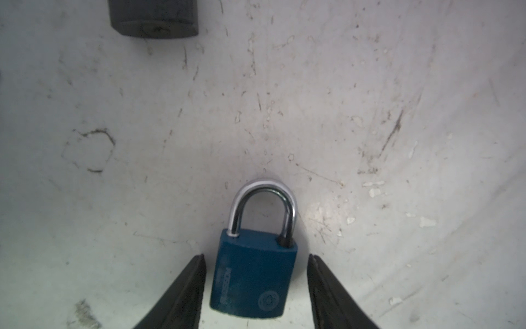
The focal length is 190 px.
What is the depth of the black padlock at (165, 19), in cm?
7.0
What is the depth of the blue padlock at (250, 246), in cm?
8.8
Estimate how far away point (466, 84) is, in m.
0.090
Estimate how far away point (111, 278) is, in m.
0.097
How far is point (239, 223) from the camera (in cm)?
8.9
